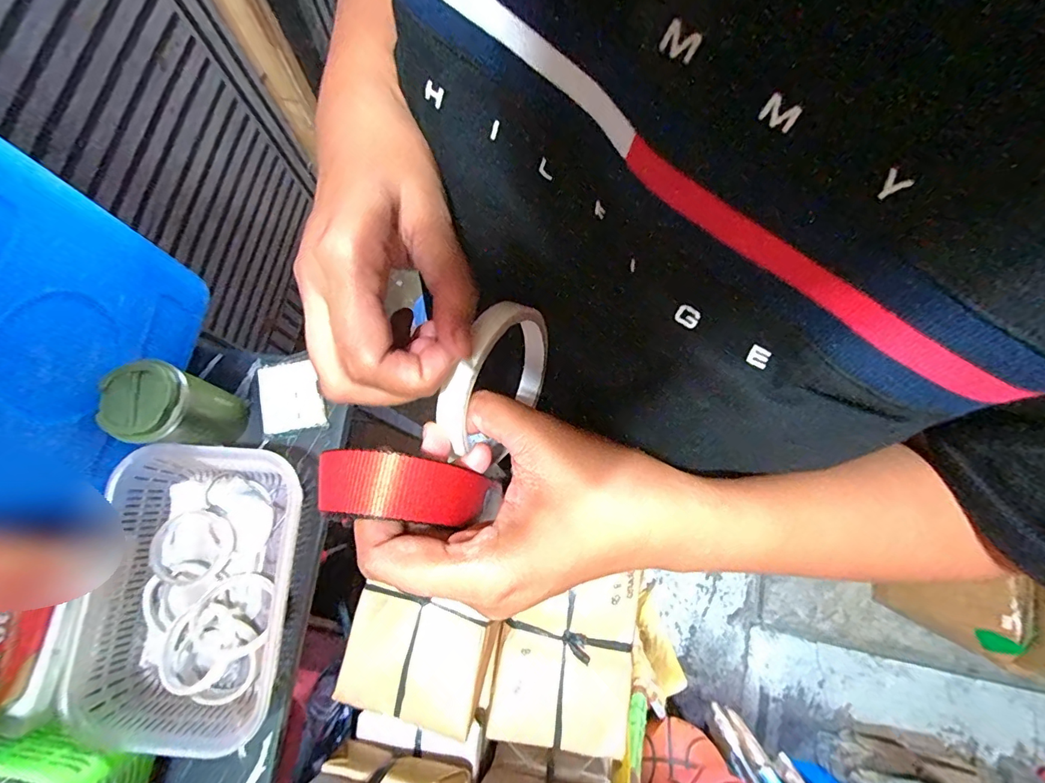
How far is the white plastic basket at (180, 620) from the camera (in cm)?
52.5
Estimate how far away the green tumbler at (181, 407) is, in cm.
53.6
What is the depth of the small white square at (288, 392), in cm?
59.3
